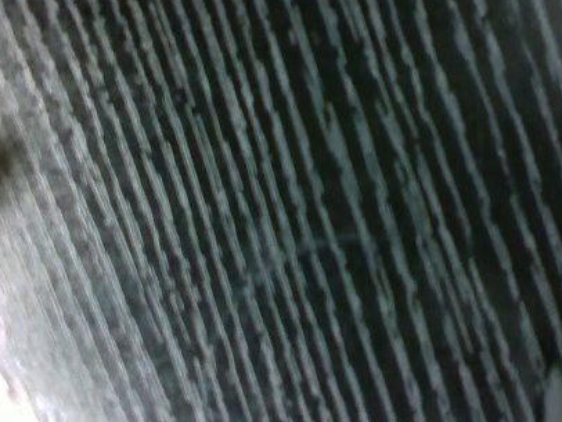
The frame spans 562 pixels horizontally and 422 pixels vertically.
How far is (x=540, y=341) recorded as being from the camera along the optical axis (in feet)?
0.408

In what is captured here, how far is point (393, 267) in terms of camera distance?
0.126 meters

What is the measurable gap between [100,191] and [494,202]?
59 millimetres

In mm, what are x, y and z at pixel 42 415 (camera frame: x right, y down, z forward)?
(-37, 32, 135)

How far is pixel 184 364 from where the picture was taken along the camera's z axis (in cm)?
13.1

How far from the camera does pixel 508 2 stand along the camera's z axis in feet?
0.391

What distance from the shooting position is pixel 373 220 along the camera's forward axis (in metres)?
0.125

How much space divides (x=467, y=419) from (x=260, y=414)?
0.032m

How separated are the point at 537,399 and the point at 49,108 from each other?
0.086 meters

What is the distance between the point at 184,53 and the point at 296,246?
33mm

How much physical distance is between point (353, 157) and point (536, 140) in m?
0.027

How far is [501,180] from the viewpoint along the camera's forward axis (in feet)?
0.401

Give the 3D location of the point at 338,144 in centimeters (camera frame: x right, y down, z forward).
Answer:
(0.9, -1.0, 12.4)

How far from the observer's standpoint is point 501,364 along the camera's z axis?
125 mm

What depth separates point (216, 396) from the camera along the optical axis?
13.1 centimetres

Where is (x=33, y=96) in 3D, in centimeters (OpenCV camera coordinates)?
(-3.7, -1.7, 12.9)

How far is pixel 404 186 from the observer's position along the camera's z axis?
12.4 cm

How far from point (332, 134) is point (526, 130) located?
0.093 feet
